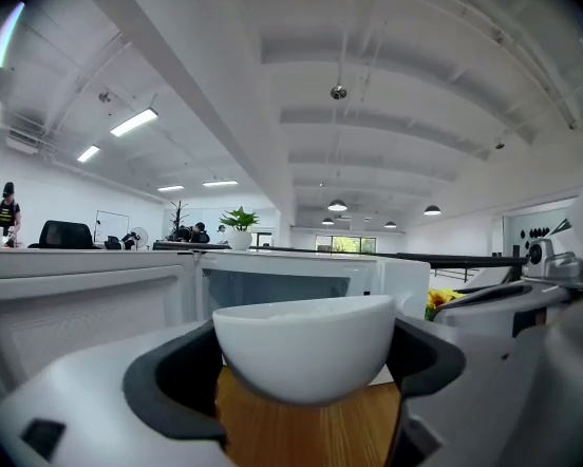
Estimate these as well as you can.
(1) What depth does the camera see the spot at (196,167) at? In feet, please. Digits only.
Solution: 13.3
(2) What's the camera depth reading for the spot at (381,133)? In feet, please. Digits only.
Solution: 9.6
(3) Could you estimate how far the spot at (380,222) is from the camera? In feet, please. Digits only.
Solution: 18.9
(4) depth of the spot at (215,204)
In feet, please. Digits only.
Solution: 16.2
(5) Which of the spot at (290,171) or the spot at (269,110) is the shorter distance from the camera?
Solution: spot at (269,110)
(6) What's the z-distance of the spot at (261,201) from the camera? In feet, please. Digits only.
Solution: 16.6
